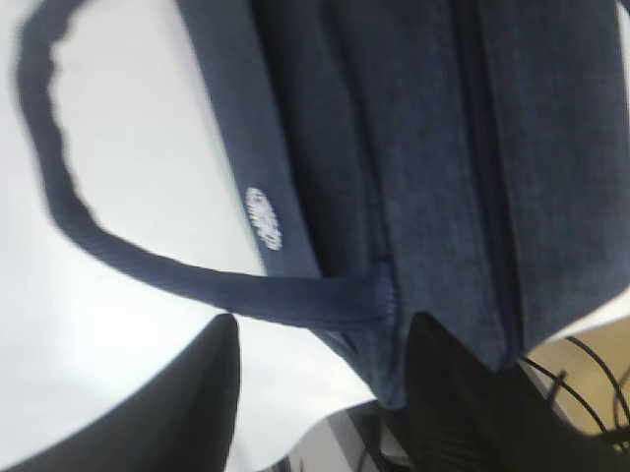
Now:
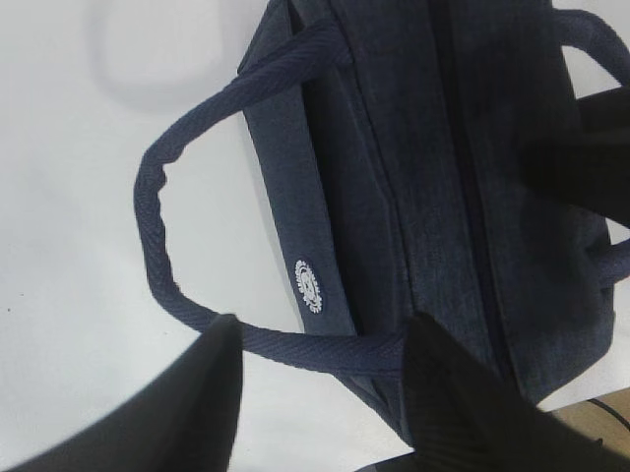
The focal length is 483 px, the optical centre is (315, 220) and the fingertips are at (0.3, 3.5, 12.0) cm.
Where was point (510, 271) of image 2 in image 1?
[535, 197]
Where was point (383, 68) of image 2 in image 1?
out of view
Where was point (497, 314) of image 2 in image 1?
[510, 251]
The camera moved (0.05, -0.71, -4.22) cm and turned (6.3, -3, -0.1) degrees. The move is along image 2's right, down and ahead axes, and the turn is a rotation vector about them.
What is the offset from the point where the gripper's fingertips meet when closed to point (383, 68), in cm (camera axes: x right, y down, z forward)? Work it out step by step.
Same point in image 1: out of view, so can't triangulate
Depth ≈ 15.8 cm
Right of the camera = (x - centre x) * depth / focal length = (383 - 315) * 15.8 / 483 = 2.2 cm
Down from the camera = (y - centre y) * depth / focal length = (68 - 220) * 15.8 / 483 = -5.0 cm
From the fingertips = (right, down, depth) - fingertips = (2.2, -5.0, 15.8) - (0.3, 3.5, 12.0) = (1.9, -8.5, 3.8) cm
Is that point where the fingertips would close? no
